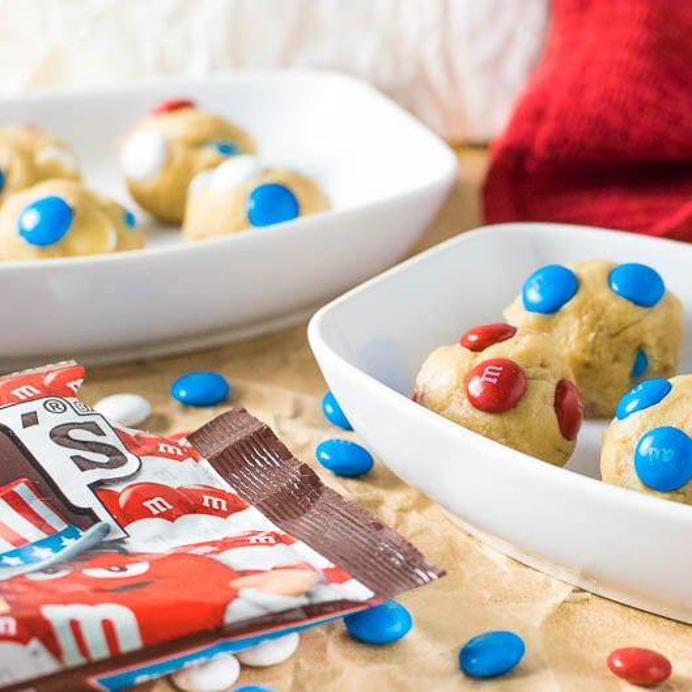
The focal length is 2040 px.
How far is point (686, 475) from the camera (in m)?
0.422
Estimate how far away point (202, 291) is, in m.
0.529
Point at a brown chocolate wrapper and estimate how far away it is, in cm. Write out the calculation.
Position in the image: (309, 505)
Edges: (204, 427), (421, 584)
Size in pixels = sqrt((421 - 204)**2 + (584 - 427)**2) = 268 px
True size ~ 5.7 cm
Depth = focal length * true size / size in pixels = 2040 * 5.7 / 268 = 43.4 cm
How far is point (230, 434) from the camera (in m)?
0.465
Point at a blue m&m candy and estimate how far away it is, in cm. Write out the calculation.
Position in the image: (380, 623)
Edges: (347, 627), (412, 618)
Size in pixels = sqrt((412 - 347)**2 + (627 - 618)**2) = 66 px
True size ~ 1.4 cm
Depth = focal length * true size / size in pixels = 2040 * 1.4 / 66 = 43.3 cm
